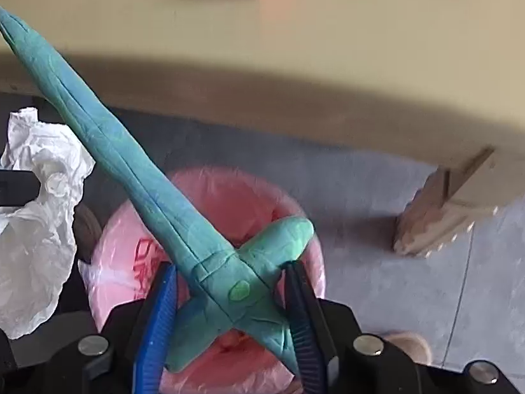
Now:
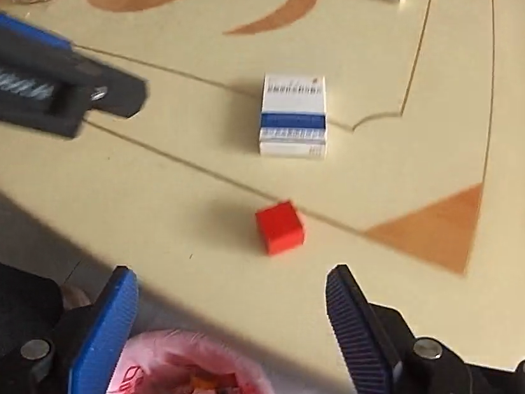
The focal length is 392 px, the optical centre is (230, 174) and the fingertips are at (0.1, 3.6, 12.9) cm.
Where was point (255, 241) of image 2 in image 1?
out of view
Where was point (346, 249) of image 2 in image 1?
out of view
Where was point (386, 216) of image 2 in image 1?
out of view
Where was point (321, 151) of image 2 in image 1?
out of view
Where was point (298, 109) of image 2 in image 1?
out of view
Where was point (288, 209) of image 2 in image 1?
out of view
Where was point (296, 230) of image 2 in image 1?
out of view
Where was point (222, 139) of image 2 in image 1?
out of view
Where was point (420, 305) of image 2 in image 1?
[429, 16]
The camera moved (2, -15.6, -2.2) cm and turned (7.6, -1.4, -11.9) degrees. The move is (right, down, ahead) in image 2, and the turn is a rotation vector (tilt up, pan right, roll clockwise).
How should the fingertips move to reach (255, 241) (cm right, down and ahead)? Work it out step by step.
In image 1: out of view, so can't triangulate
Estimated depth ~ 32.0 cm
Right of the camera = (x - centre x) * depth / focal length = (255 - 230) * 32.0 / 392 = 2.0 cm
Down from the camera = (y - centre y) * depth / focal length = (241 - 174) * 32.0 / 392 = 5.5 cm
From the fingertips = (right, down, depth) - fingertips = (2.0, 5.5, 32.0) - (0.1, 3.6, 12.9) = (1.9, 1.9, 19.1) cm
Is that point where the fingertips would close? no
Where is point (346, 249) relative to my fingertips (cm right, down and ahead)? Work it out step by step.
In image 1: out of view, so can't triangulate
Estimated depth ~ 30.7 cm
Right of the camera ~ 9.5 cm
Down from the camera ~ 6.1 cm
From the fingertips = (right, down, depth) - fingertips = (9.5, 6.1, 30.7) - (0.1, 3.6, 12.9) = (9.4, 2.5, 17.8) cm
Is that point where the fingertips would close? no
